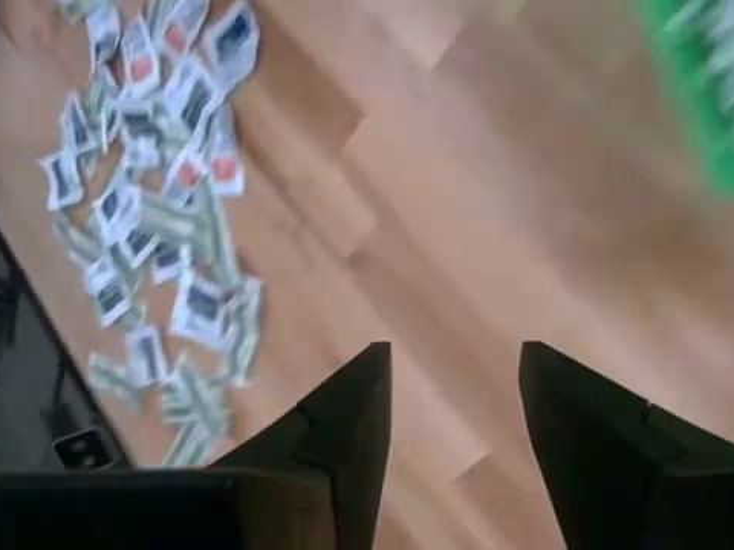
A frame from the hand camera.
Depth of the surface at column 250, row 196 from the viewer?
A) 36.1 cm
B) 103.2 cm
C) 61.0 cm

A

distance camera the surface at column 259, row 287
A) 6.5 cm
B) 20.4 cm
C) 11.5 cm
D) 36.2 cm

D

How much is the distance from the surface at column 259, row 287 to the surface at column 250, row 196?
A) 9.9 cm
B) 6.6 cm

B

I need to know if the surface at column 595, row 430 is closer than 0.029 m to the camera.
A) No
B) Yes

A

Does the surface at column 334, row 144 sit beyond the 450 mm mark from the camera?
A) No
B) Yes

A

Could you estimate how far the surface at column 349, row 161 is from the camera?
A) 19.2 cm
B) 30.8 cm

B

